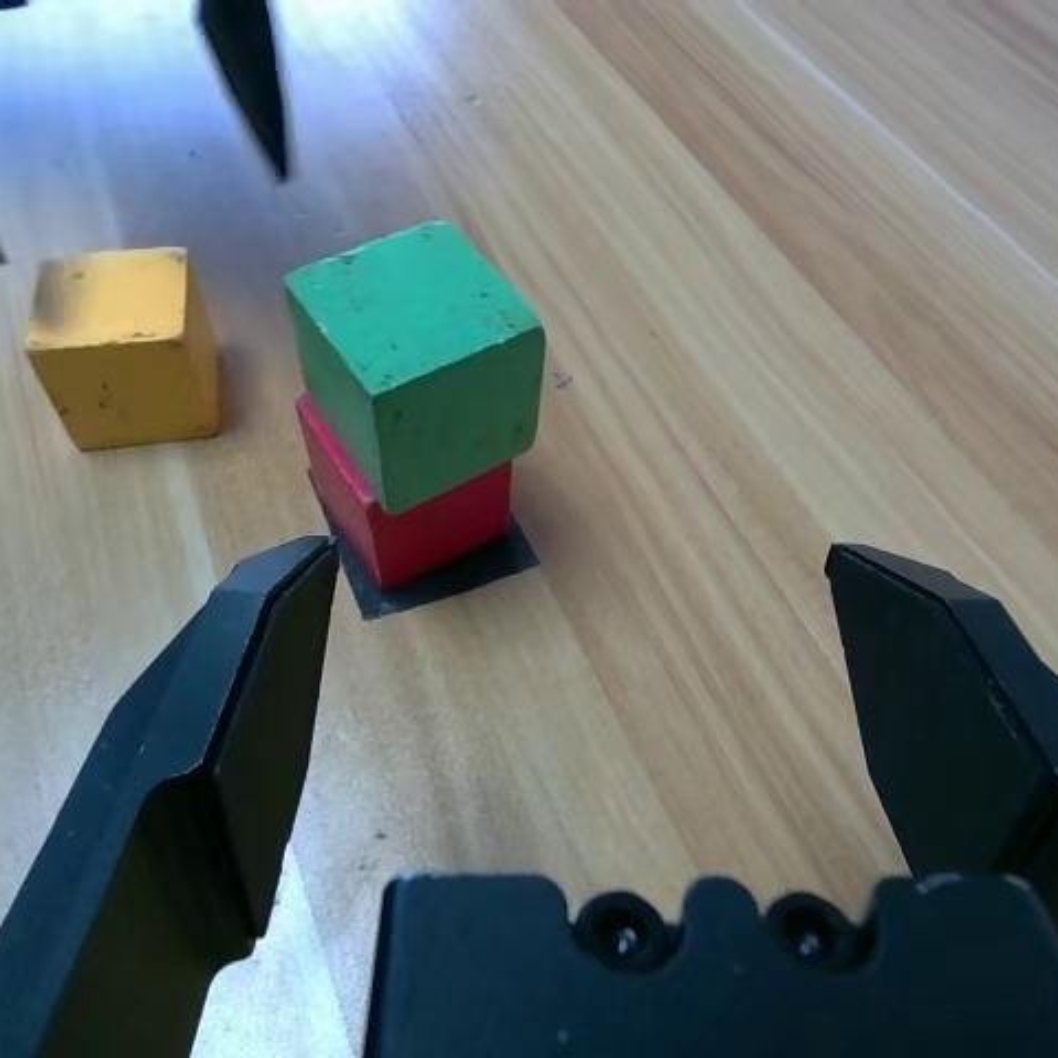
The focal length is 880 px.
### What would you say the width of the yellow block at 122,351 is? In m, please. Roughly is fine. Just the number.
0.05

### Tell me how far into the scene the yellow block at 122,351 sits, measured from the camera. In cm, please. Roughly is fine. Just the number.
23

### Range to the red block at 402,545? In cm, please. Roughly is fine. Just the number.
22

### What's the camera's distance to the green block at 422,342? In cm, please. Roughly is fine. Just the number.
18

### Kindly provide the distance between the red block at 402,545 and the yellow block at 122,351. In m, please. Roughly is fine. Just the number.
0.09

